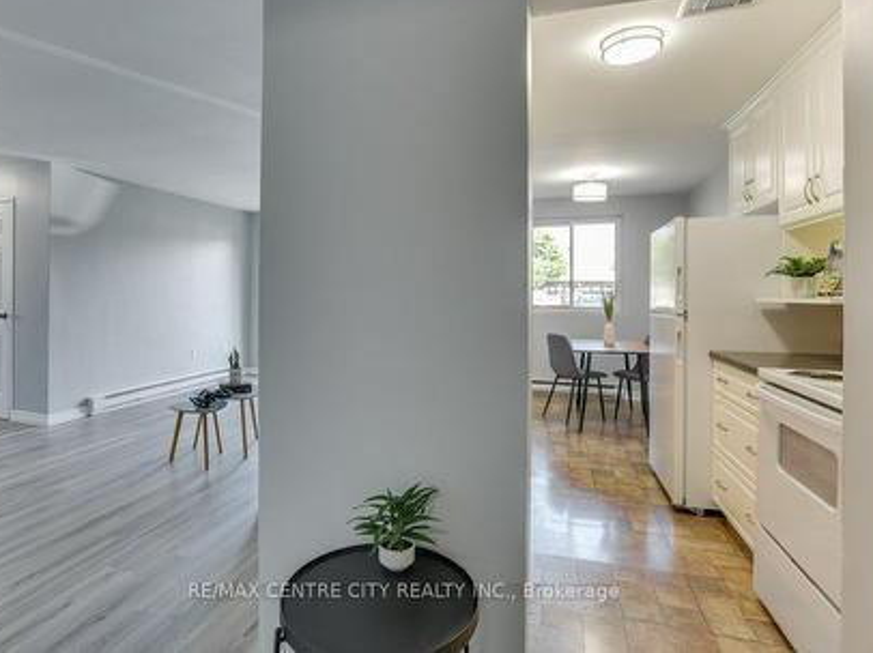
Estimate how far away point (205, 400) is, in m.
3.54
